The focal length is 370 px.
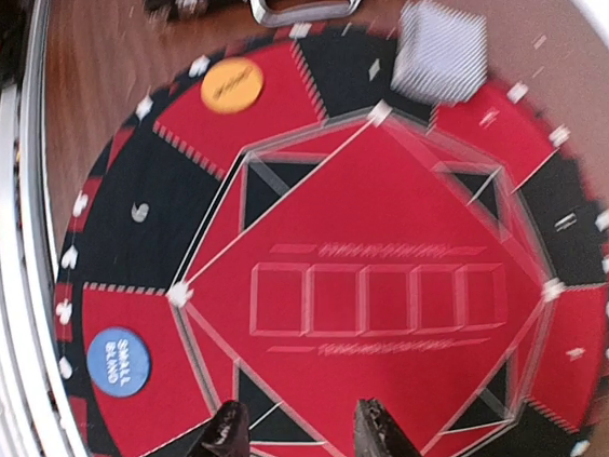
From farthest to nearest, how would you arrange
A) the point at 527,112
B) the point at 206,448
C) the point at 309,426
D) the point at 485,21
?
1. the point at 485,21
2. the point at 527,112
3. the point at 309,426
4. the point at 206,448

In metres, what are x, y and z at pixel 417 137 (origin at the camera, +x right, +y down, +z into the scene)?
(0.090, -0.072, 0.276)

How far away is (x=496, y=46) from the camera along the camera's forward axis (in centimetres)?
31.4

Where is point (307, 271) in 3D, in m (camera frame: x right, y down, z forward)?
(0.002, 0.029, 0.246)

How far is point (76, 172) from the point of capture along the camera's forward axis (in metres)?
0.256

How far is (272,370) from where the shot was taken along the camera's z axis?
229 millimetres

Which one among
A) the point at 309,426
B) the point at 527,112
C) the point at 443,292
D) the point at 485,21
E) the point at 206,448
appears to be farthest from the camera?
the point at 485,21

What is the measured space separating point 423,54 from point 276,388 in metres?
0.271

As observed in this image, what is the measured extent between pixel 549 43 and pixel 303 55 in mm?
298

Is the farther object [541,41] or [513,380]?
[541,41]

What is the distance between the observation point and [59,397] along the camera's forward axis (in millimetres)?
212

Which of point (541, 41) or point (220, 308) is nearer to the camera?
point (220, 308)

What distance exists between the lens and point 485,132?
28.3 centimetres

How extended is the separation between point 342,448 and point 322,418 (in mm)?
27

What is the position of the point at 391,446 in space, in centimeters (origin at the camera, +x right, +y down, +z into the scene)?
(1.9, 4.7, 6.8)

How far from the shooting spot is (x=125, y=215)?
0.810 ft

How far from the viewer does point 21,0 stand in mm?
290

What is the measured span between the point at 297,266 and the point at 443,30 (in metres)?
0.232

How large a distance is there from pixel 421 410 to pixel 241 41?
0.327 metres

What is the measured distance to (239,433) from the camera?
8.2 centimetres

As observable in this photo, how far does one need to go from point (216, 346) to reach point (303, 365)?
5.9 cm

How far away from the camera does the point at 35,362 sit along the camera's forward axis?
216 millimetres

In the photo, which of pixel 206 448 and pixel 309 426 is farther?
pixel 309 426
